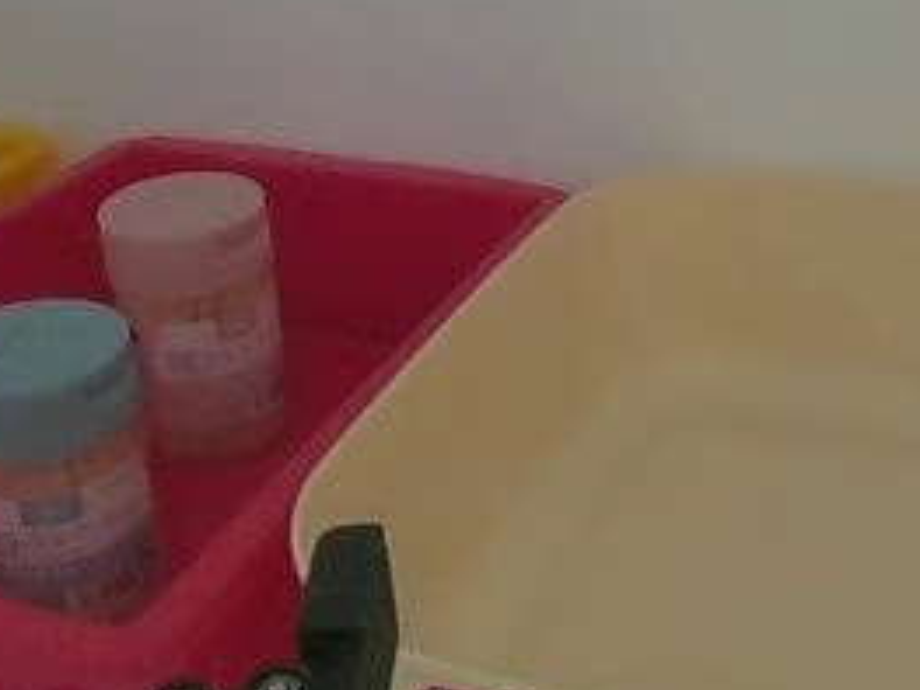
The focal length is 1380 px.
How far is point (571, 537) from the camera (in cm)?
40.3
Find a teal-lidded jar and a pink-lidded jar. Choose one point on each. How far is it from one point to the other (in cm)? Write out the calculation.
Teal-lidded jar: pixel (33, 383), depth: about 32.1 cm
Pink-lidded jar: pixel (187, 236), depth: about 39.7 cm
Difference in the image plane: about 3.8 cm
Depth difference = 39.7 - 32.1 = 7.6 cm
Straight-line distance = sqrt(difference in the image plane^2 + depth difference^2) = sqrt(3.8^2 + 7.6^2) = 8.5 cm
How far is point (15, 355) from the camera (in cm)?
33.2
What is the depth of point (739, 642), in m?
0.365
